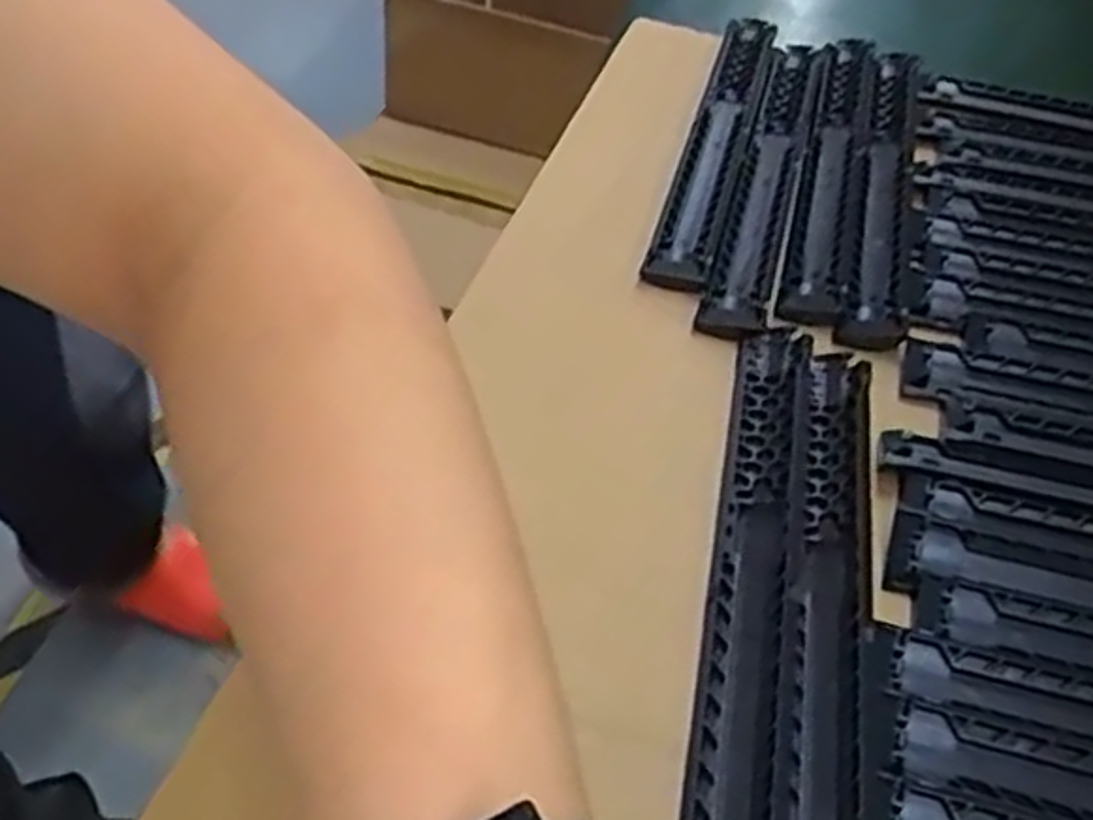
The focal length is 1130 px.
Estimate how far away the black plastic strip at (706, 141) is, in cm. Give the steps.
Edges: (749, 19), (668, 289)
Actual size ≈ 12.6 cm
Size in the image = sqrt((749 - 668)^2 + (289 - 19)^2) = 282 px
Distance from the camera = focal length * actual size / size in the image = 1130 * 12.6 / 282 = 50.5 cm
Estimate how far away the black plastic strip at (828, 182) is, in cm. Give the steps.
Edges: (841, 41), (807, 324)
Actual size ≈ 12.6 cm
Size in the image = sqrt((841 - 807)^2 + (324 - 41)^2) = 285 px
Distance from the camera = focal length * actual size / size in the image = 1130 * 12.6 / 285 = 50.0 cm
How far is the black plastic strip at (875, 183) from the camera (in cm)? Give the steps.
Edges: (899, 52), (867, 350)
Actual size ≈ 12.9 cm
Size in the image = sqrt((899 - 867)^2 + (350 - 52)^2) = 300 px
Distance from the camera = focal length * actual size / size in the image = 1130 * 12.9 / 300 = 48.6 cm
